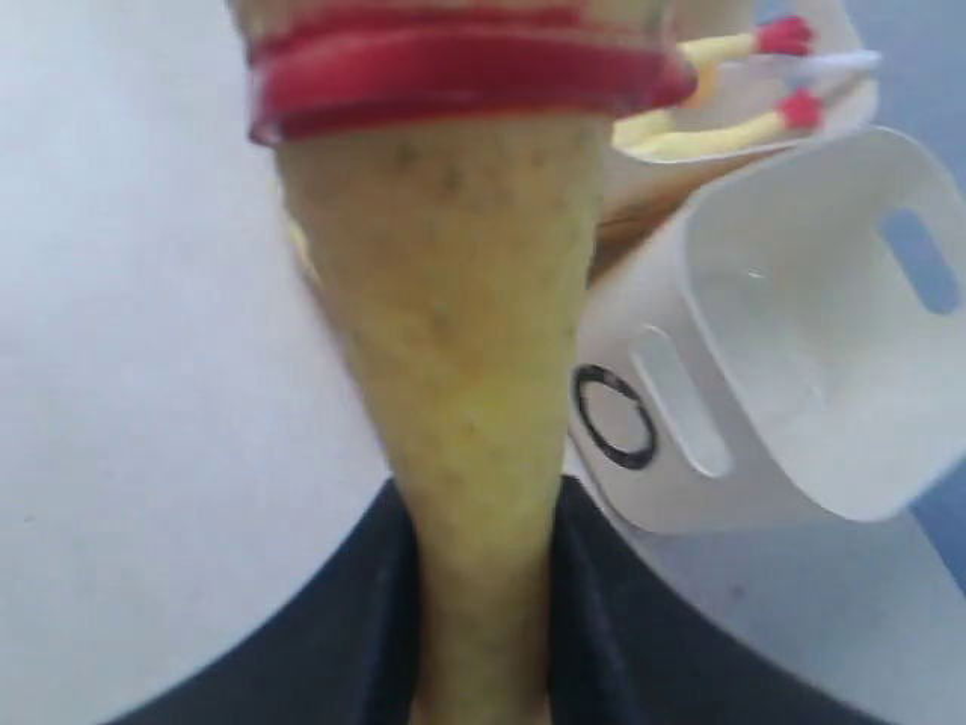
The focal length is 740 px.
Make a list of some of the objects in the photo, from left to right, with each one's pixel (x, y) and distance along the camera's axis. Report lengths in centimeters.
- white plastic container: [633, 183]; 37.7 cm
- black ring: [637, 461]; 39.7 cm
- white plastic container: [767, 357]; 54.1 cm

